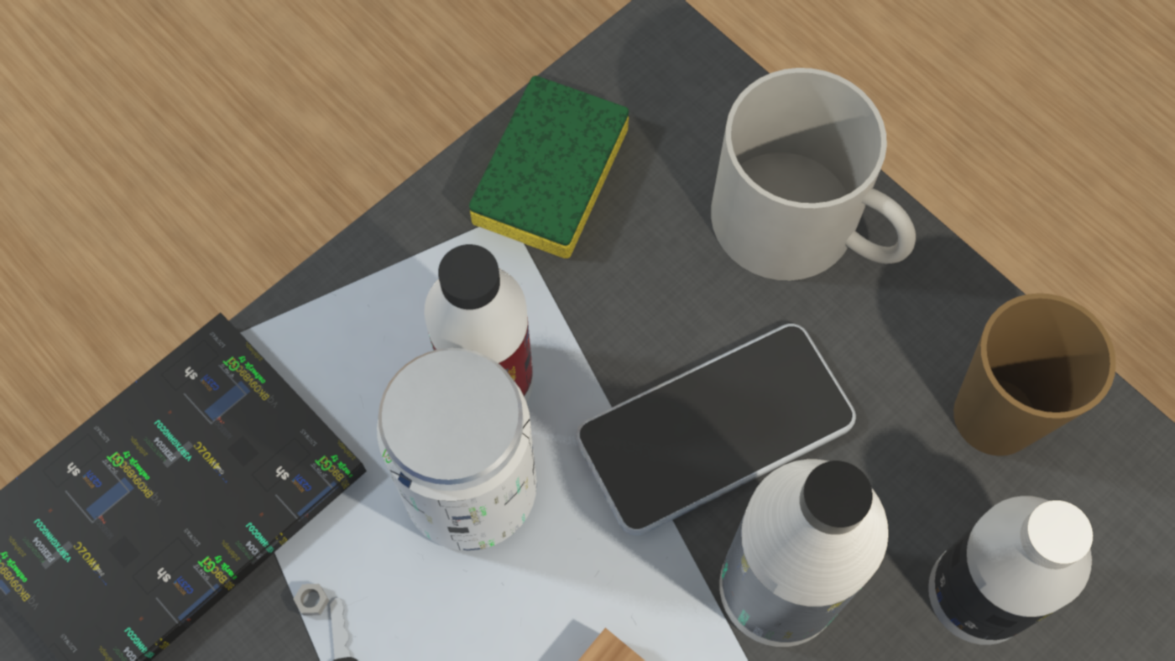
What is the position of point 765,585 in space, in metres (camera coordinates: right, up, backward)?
(0.085, -0.122, -0.661)

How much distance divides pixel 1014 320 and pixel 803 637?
20.8 cm

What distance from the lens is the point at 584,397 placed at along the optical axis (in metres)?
0.82

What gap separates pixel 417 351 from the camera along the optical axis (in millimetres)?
831

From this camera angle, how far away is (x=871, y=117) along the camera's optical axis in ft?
2.59

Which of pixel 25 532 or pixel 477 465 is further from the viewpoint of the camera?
pixel 25 532

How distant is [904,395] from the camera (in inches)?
32.40

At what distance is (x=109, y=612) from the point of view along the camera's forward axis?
2.479 feet

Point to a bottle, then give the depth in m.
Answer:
(1011, 569), 0.669 m

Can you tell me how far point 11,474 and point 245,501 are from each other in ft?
2.62

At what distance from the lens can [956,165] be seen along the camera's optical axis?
1604mm

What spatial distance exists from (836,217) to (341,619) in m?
0.36

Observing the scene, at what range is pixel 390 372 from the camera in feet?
2.71

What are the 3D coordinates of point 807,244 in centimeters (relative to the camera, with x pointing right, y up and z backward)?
(12.8, 5.0, -80.5)

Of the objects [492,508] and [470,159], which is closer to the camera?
[492,508]

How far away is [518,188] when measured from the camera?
0.85m

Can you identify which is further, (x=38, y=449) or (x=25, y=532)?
(x=38, y=449)

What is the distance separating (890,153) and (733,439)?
0.89 meters
